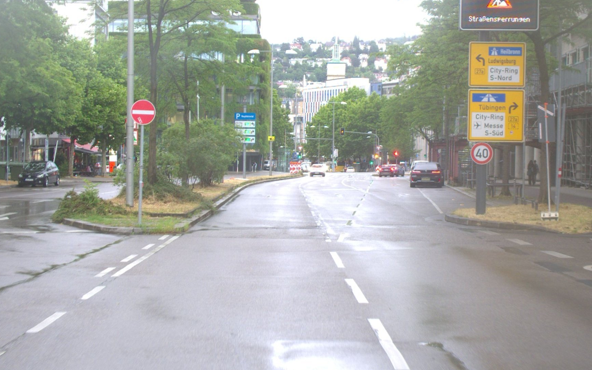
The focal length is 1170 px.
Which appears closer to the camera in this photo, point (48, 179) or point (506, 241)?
point (506, 241)

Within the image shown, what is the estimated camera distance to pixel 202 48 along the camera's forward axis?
153ft

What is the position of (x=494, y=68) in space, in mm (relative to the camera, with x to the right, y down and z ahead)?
(5329, -3122, 31418)

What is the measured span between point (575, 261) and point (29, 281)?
9.33 meters

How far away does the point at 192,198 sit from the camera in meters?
38.1

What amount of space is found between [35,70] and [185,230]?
44.9 meters

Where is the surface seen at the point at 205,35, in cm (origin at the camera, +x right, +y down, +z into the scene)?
(-366, -600, 4716)

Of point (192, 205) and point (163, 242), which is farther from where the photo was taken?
point (192, 205)

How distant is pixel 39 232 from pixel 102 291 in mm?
12257

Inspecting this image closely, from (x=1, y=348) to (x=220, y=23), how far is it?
3206 cm

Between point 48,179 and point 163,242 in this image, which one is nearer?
point 163,242

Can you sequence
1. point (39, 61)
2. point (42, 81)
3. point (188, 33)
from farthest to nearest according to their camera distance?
1. point (42, 81)
2. point (39, 61)
3. point (188, 33)

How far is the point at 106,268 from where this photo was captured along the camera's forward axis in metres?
18.0

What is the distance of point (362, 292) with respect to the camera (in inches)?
580

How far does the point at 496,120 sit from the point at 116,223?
10.7m

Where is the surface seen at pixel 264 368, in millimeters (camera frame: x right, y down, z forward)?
(-239, 1399, 8969)

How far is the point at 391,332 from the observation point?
10.8 metres

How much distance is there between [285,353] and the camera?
9.73 metres

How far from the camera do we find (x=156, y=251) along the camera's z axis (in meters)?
20.9

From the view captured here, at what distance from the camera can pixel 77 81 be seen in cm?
7369

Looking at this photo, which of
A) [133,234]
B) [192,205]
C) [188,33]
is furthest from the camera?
[188,33]

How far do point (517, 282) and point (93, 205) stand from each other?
57.9ft

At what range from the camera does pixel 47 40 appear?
2987 inches
